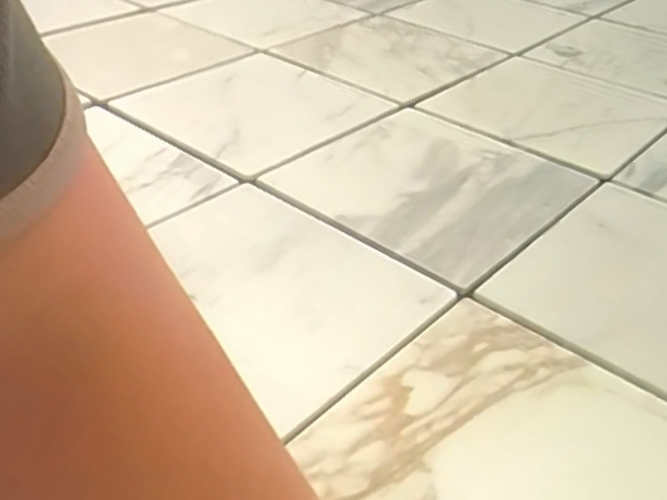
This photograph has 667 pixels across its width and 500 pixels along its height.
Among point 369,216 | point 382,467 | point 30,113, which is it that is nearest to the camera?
point 30,113

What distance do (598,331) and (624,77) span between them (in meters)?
0.66

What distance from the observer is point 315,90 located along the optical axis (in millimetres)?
1078

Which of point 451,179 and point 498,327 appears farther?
point 451,179

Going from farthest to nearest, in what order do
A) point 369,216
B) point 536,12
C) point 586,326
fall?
point 536,12 > point 369,216 > point 586,326

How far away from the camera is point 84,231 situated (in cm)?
17.1

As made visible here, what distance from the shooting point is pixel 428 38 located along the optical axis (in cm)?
119.3

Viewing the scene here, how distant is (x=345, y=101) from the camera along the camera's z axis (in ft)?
3.40

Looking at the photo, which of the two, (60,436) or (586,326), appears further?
(586,326)

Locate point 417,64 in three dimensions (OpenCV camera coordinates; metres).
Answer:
(0.136, -0.301, 1.127)

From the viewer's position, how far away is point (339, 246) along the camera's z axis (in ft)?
2.38

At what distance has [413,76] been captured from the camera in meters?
1.08

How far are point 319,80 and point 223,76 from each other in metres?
0.15

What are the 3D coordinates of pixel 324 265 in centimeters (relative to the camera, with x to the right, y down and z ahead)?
(-0.9, 1.5, 69.5)

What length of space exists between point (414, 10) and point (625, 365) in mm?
906

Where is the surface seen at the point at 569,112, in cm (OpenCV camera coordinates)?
(33.7, -19.7, 98.8)

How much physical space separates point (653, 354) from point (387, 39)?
2.496 ft

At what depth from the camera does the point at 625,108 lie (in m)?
1.01

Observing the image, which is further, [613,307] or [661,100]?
[661,100]

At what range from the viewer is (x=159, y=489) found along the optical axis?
0.19 m

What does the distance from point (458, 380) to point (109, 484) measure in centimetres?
42.8

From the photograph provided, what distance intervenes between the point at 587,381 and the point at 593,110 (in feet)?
1.79

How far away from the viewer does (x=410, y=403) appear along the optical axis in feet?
1.82
